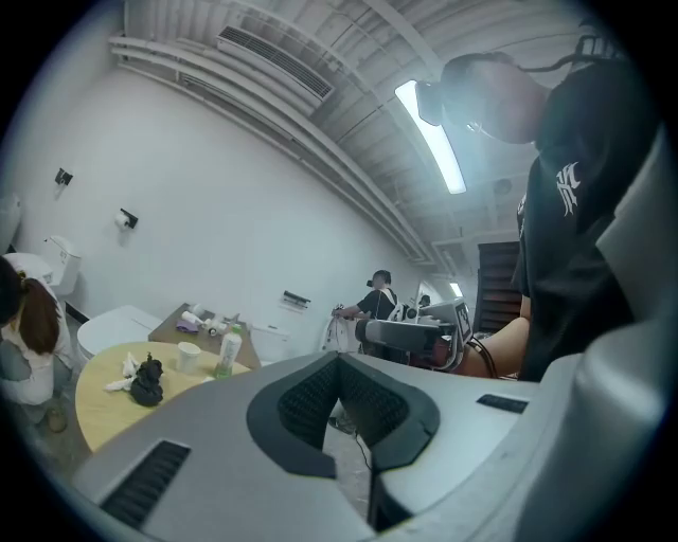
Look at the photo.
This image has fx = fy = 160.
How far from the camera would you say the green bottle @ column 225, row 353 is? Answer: Approximately 0.373 m.
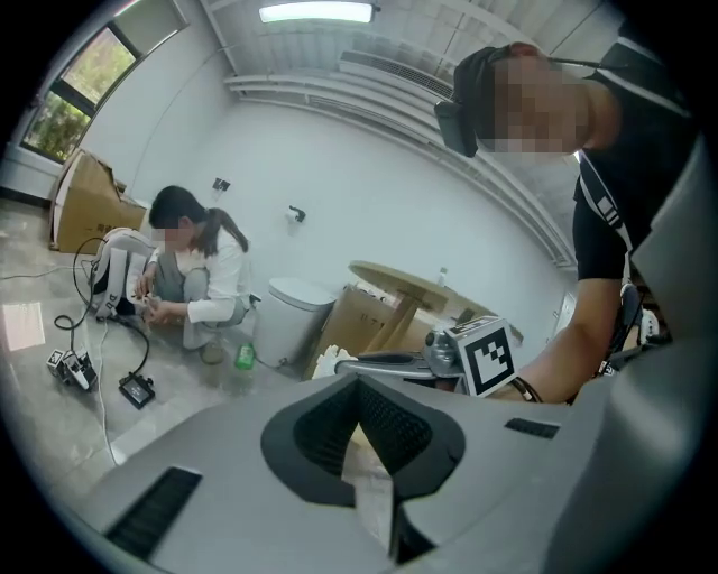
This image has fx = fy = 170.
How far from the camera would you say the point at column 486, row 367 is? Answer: Approximately 0.133 m.
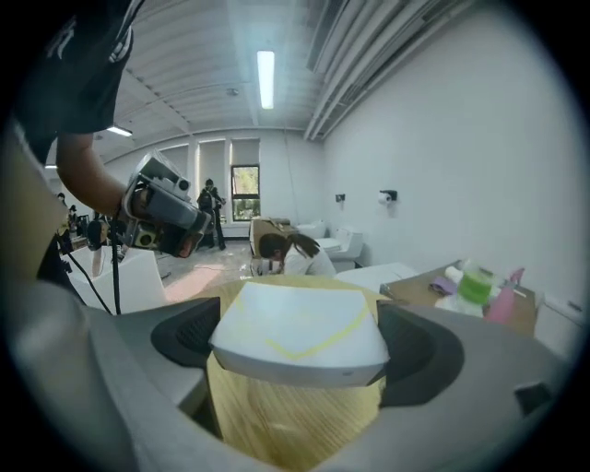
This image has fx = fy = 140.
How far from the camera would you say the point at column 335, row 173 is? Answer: Approximately 2.275 m.
